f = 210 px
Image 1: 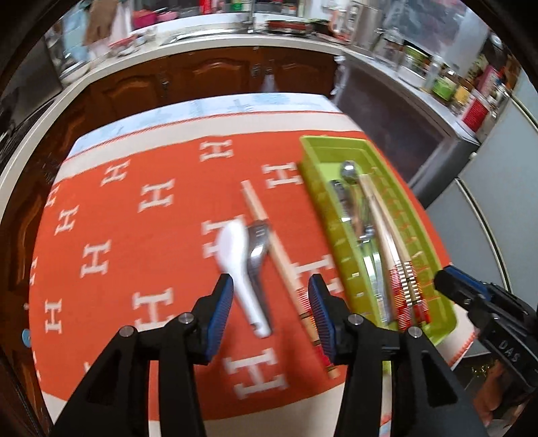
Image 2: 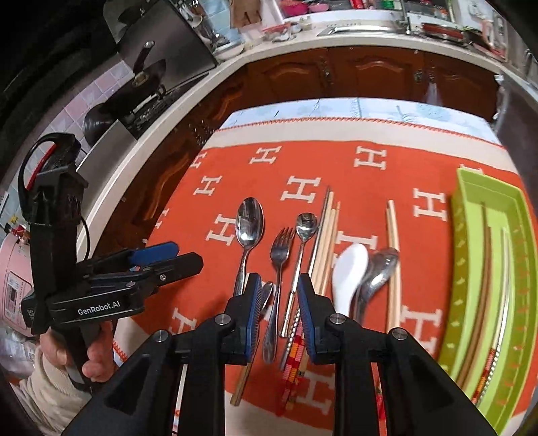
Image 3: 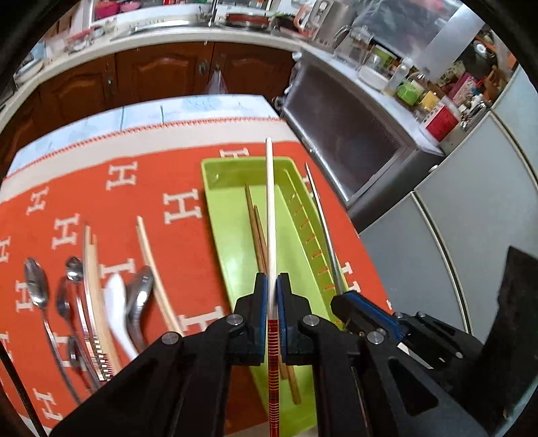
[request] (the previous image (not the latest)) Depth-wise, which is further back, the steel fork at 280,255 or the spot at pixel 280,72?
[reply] spot at pixel 280,72
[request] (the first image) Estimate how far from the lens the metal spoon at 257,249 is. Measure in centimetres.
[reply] 19.5
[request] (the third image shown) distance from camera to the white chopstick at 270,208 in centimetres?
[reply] 14.8
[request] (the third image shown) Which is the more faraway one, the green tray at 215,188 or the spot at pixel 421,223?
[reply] spot at pixel 421,223
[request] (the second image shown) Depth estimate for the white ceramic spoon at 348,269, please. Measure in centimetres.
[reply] 18.1
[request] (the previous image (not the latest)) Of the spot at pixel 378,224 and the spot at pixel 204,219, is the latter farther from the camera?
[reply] yes
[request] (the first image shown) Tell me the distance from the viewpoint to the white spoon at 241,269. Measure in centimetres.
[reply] 18.6
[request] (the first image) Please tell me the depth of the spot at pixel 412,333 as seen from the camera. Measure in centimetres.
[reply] 6.1
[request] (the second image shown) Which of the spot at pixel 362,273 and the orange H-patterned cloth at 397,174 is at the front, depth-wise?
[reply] spot at pixel 362,273
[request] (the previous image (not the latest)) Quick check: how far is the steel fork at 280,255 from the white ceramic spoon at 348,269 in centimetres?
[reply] 7.4
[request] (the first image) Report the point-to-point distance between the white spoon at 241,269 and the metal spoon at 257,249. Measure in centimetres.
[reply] 2.5
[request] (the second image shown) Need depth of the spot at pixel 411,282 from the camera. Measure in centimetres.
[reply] 17.3
